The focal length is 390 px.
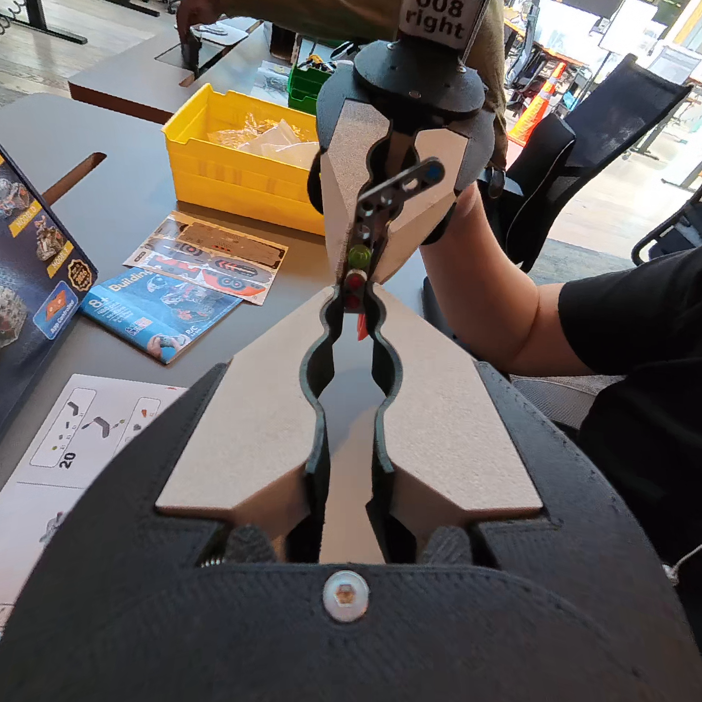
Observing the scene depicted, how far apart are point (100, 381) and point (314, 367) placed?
0.339m

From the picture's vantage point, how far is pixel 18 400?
332mm

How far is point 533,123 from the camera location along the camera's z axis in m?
3.595

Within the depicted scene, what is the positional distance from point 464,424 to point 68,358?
40.1 cm

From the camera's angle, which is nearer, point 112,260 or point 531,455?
point 531,455

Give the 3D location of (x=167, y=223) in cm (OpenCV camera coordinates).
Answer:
(-24.6, -17.6, 52.2)

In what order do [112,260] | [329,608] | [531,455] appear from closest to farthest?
[329,608], [531,455], [112,260]

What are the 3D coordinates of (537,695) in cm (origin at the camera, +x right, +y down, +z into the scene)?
(2.0, 3.7, 4.5)

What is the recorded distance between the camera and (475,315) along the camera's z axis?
407mm

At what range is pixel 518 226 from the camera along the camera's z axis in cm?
122.7

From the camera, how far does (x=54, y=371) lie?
35.6cm

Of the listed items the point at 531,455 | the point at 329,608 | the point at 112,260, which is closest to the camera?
the point at 329,608

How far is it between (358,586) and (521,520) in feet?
0.094

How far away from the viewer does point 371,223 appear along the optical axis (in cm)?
13.4

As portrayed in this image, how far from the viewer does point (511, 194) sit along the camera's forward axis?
106.9 cm

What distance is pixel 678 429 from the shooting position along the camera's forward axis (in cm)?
29.7

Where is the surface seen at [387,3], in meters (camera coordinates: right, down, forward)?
(0.079, -0.726, 0.761)

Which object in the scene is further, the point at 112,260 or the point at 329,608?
the point at 112,260

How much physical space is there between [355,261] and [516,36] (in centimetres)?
571.2

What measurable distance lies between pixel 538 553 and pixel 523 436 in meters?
0.022

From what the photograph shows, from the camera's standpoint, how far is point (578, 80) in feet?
10.906

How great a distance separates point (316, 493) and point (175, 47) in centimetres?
131.2
